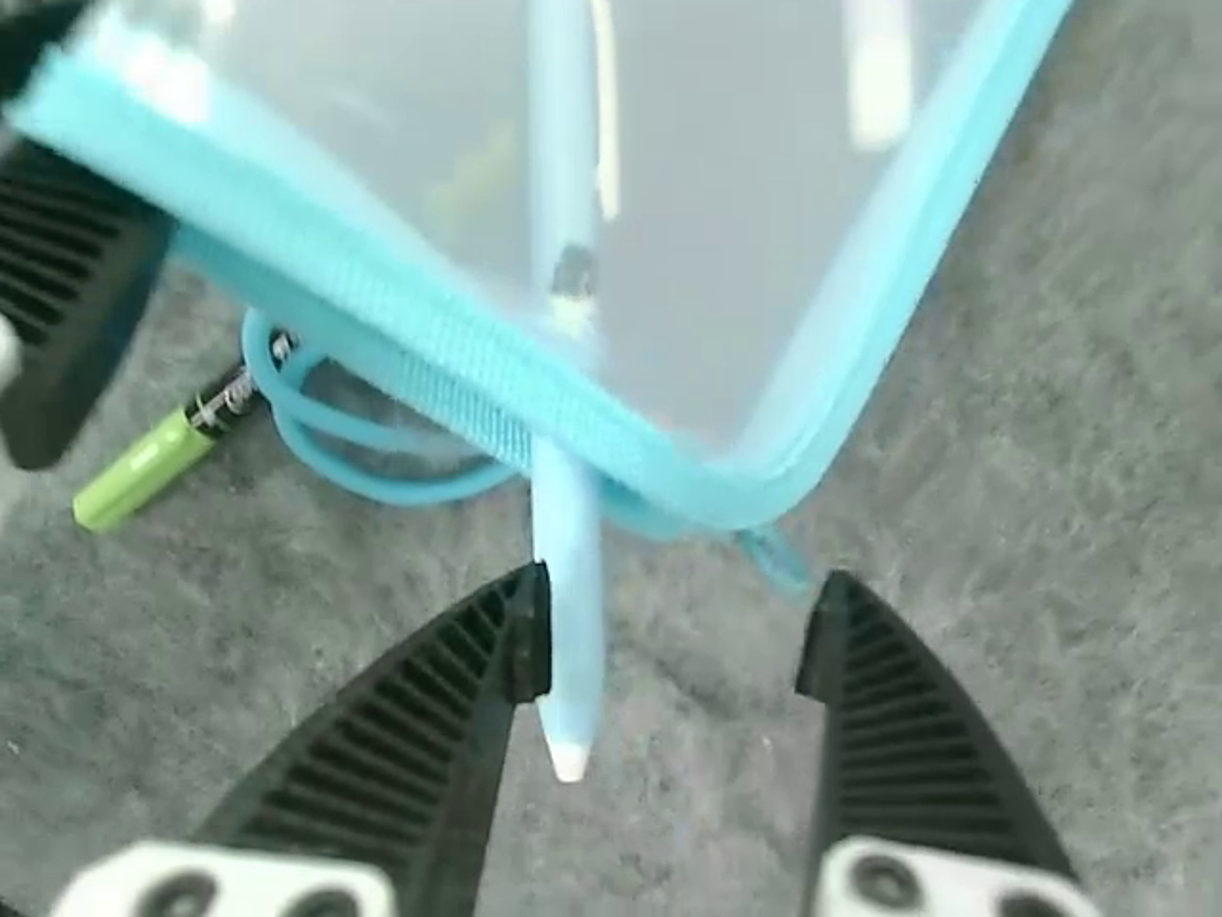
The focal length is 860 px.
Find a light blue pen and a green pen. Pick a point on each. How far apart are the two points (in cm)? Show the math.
Light blue pen: pixel (554, 71), depth: about 19.3 cm
Green pen: pixel (184, 438), depth: about 21.0 cm
Difference in the image plane: about 12.3 cm
Depth difference = 21.0 - 19.3 = 1.7 cm
Straight-line distance = sqrt(difference in the image plane^2 + depth difference^2) = sqrt(12.3^2 + 1.7^2) = 12.4 cm
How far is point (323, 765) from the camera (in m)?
0.090
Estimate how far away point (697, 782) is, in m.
0.248
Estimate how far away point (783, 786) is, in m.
0.248
